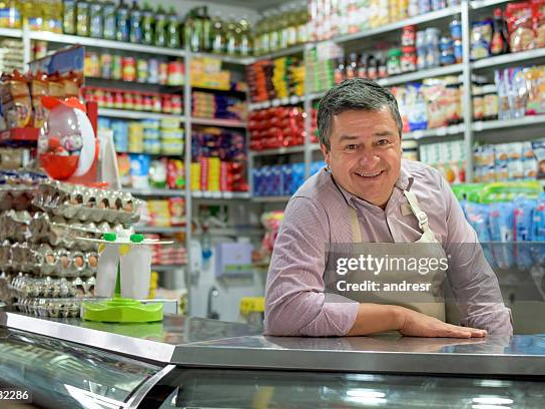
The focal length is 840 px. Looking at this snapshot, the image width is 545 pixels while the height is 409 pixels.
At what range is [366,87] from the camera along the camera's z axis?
6.82ft

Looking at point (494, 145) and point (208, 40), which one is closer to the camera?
point (494, 145)

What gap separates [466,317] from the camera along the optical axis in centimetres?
189

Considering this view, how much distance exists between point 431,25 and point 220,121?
231 centimetres

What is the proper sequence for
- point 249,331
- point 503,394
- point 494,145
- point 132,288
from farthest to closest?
point 494,145 > point 132,288 > point 249,331 > point 503,394

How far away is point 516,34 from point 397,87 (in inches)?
42.3

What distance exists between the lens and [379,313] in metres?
1.83

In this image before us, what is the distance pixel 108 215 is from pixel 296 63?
15.6 ft

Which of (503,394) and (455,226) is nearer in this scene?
(503,394)

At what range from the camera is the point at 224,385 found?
1.59 m

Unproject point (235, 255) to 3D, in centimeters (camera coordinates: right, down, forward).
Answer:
(-34, 47, 778)

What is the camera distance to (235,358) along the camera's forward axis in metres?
1.63

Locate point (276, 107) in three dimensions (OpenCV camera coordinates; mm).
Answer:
(31, -860, 7461)

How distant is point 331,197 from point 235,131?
6097 millimetres

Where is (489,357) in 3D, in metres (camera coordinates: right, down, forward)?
(0.39, 0.27, 1.50)

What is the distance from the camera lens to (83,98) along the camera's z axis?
373cm

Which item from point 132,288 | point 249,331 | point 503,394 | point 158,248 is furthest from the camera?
point 158,248

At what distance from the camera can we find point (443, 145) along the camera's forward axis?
5.85 meters

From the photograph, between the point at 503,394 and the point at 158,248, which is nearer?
the point at 503,394

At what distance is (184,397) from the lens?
1.57 m

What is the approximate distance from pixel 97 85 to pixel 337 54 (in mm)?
2148

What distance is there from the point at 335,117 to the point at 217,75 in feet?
18.8

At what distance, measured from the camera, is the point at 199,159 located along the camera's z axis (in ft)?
24.9
